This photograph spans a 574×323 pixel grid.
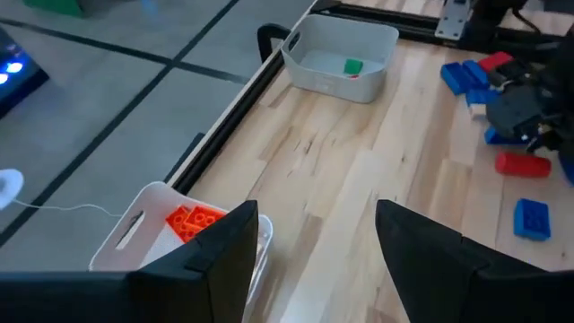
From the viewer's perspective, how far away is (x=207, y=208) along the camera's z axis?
0.407 m

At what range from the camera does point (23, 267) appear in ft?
4.434

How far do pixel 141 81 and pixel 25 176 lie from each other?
91.0cm

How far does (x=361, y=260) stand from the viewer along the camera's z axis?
1.300 feet

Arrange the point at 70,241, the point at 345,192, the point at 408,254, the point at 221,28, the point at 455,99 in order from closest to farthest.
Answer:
1. the point at 408,254
2. the point at 345,192
3. the point at 455,99
4. the point at 70,241
5. the point at 221,28

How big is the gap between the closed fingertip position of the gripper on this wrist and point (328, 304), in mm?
308

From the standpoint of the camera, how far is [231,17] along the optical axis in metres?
2.414

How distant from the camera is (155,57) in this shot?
7.253ft

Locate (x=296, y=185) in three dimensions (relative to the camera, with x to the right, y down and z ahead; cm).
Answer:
(1.1, 3.4, 47.3)

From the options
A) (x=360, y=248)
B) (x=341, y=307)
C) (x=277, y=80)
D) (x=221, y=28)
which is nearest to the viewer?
(x=341, y=307)

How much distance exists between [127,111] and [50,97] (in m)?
0.692

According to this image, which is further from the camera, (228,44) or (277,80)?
(228,44)

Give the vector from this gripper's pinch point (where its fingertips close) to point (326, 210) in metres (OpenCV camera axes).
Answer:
(0.046, 0.051, 0.333)

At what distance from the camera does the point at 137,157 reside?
5.476 ft

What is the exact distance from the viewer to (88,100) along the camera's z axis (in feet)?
6.591

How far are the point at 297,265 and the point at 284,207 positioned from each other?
90 millimetres

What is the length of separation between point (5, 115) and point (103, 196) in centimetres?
121.1

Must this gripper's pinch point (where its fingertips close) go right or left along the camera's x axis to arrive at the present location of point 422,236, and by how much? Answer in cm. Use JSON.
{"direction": "right", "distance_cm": 2.4}

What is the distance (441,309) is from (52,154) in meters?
2.246

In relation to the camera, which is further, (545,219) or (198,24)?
(198,24)

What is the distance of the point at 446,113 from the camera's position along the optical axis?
52.3 centimetres

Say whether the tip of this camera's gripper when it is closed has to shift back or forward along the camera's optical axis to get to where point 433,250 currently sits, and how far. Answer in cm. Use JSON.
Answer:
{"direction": "back", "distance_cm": 3.9}

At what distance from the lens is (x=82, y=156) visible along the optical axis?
1716mm

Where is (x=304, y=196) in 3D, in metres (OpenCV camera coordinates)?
(0.023, 0.050, 0.461)

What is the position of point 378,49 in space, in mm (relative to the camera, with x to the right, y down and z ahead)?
(179, -232, 587)

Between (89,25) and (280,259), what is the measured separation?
10.376 ft

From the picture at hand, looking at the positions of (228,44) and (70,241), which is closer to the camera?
(70,241)
